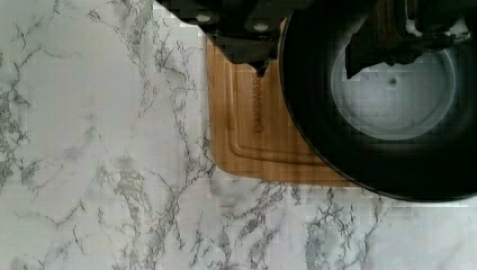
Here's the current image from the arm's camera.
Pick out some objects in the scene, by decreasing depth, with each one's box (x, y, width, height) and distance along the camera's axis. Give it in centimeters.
- wooden cutting board: [207, 40, 146, 147], 27.8 cm
- black frying pan: [281, 0, 196, 201], 24.4 cm

